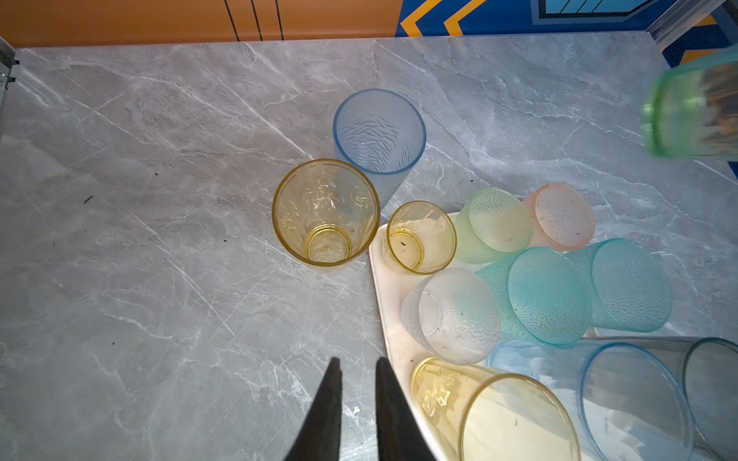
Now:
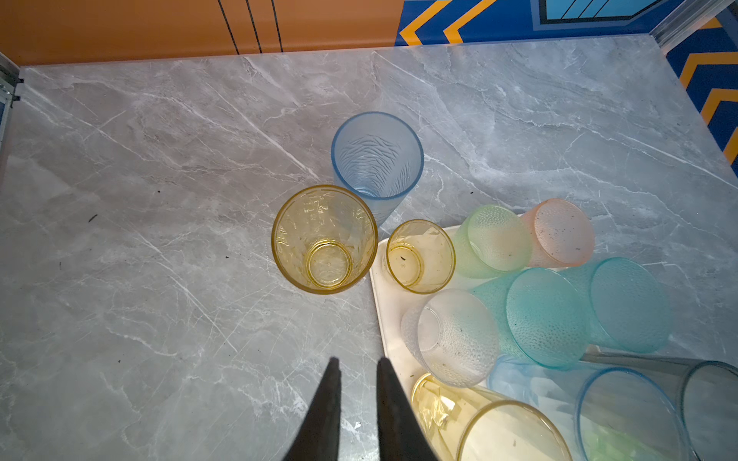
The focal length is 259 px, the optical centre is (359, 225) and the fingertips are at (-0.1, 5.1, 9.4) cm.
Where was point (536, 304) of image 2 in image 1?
[537, 286]
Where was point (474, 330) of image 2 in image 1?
[475, 312]
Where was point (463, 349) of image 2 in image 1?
[464, 332]
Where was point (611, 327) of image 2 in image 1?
[613, 307]
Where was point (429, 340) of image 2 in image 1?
[428, 326]
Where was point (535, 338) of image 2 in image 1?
[536, 321]
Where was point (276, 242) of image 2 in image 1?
[276, 215]
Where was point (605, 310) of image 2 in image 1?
[607, 291]
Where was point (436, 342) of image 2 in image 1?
[436, 328]
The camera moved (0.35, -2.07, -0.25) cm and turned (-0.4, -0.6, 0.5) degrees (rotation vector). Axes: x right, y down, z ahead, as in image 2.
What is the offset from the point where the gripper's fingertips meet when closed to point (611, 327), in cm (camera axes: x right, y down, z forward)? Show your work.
Match in image 1: (613, 307)
Lens distortion: small
Without the rotation = (613, 307) rotated by (0.4, 0.6, -0.5) degrees = (619, 304)
Shift in y = 304 - 327 = -23 px
Pixels from centre = 304 - 225 = 79 px
Depth = (focal length * move down - pixels from centre * move ahead) / shift = (259 * (-2.07) - 79 * (-0.25)) / (-23) = (-536.13 - (-19.75)) / (-23) = -516.38 / (-23) = 22.5 cm
Right of the camera ≈ 21.9 cm
Down from the camera ≈ 8.2 cm
From the fingertips = (right, down, depth) - fingertips = (21.9, 8.2, 22.5) - (-0.1, 5.1, 9.4) = (22.0, 3.1, 13.1) cm
Between the fingers? no
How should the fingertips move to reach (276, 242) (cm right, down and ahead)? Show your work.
Match in image 1: (276, 215)
Lens distortion: small
Without the rotation = (276, 215) rotated by (0.4, 0.6, -0.5) degrees = (279, 214)
Shift in y = 214 - 242 = -28 px
Pixels from centre = 214 - 225 = -11 px
Depth = (focal length * move down - pixels from centre * move ahead) / shift = (259 * (-2.07) - (-11) * (-0.25)) / (-28) = (-536.13 - 2.75) / (-28) = -538.88 / (-28) = 19.2 cm
Right of the camera = (x - centre x) * depth / focal length = (276 - 359) * 19.2 / 259 = -6.2 cm
Down from the camera = (y - centre y) * depth / focal length = (242 - 225) * 19.2 / 259 = 1.3 cm
From the fingertips = (right, down, depth) - fingertips = (-6.2, 1.3, 19.2) - (-0.1, 5.1, 9.4) = (-6.1, -3.8, 9.8) cm
Between the fingers? no
